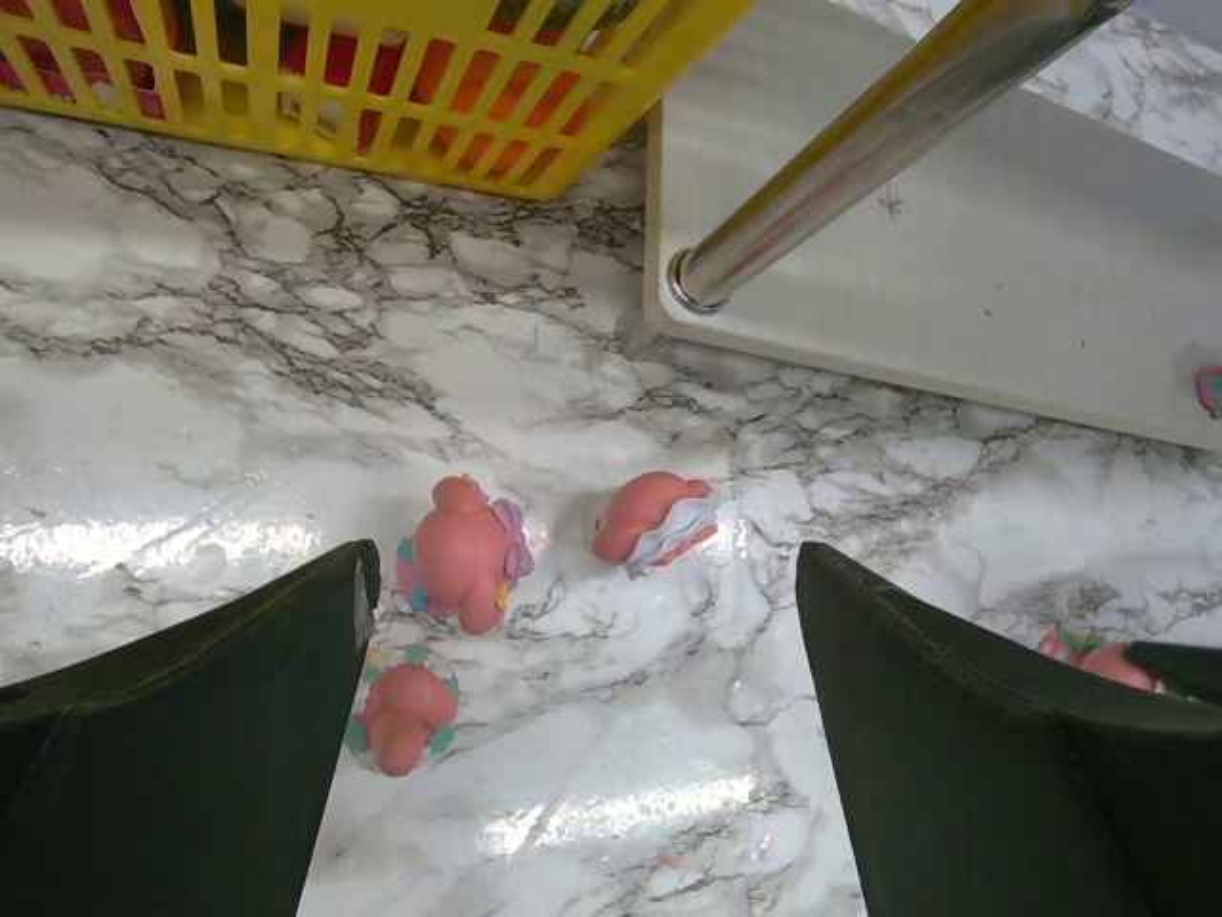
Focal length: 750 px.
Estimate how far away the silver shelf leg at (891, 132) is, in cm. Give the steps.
True span ≈ 2.4 cm
Endpoints: (863, 94), (914, 164)
Apparent span = √((914 − 863)² + (164 − 94)²) = 87 px
Depth = focal length × true span ÷ apparent span = 750 × 2.4 ÷ 87 = 20.7 cm
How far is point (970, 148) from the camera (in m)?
0.41
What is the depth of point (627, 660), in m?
0.34
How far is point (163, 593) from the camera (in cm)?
27.6
